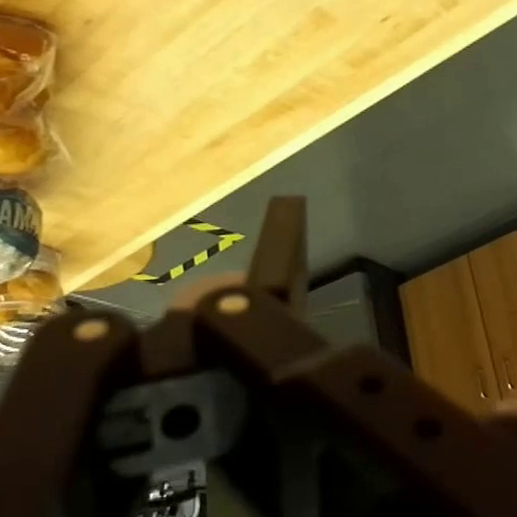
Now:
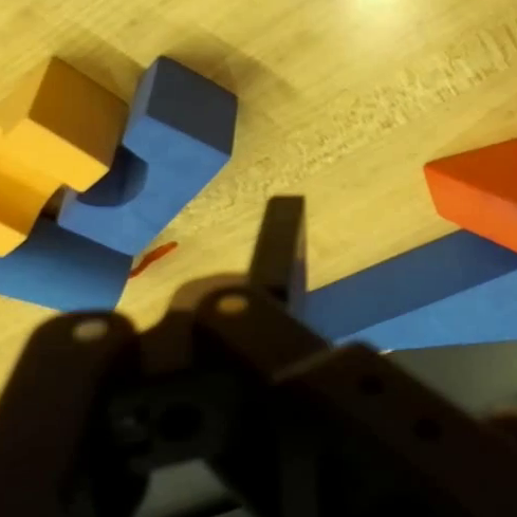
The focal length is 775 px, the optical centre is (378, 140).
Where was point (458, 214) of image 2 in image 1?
out of view
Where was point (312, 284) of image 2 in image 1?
out of view
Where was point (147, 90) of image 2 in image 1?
out of view
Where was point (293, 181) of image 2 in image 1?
out of view
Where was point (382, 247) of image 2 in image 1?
out of view
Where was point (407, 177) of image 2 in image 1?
out of view
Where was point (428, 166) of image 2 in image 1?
out of view
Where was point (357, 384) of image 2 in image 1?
on the gripper
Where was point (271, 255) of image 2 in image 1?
on the gripper
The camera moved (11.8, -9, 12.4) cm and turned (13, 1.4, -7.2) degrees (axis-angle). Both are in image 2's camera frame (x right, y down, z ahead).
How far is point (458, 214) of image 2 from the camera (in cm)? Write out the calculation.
Match in image 1: out of view, so can't triangulate
Depth ≈ 36.6 cm
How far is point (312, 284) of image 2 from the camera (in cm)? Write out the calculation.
Match in image 1: out of view, so can't triangulate
Depth ≈ 41.5 cm
